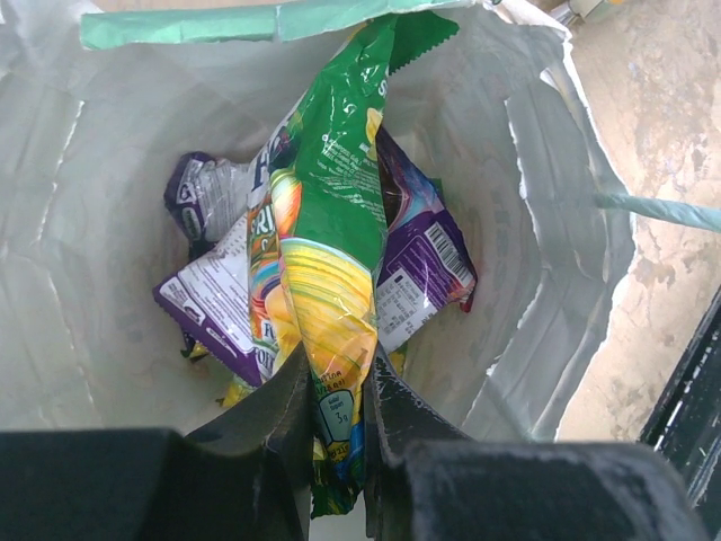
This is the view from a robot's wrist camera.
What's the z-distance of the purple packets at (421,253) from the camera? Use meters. Approx. 0.235 meters
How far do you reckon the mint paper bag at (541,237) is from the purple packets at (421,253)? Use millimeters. Approx. 68 millimeters
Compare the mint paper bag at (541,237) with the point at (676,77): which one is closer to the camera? The mint paper bag at (541,237)
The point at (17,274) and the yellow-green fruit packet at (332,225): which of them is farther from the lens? The point at (17,274)
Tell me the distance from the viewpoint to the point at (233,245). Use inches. Approx. 9.3 inches
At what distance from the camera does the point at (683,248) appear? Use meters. Approx. 0.439 meters
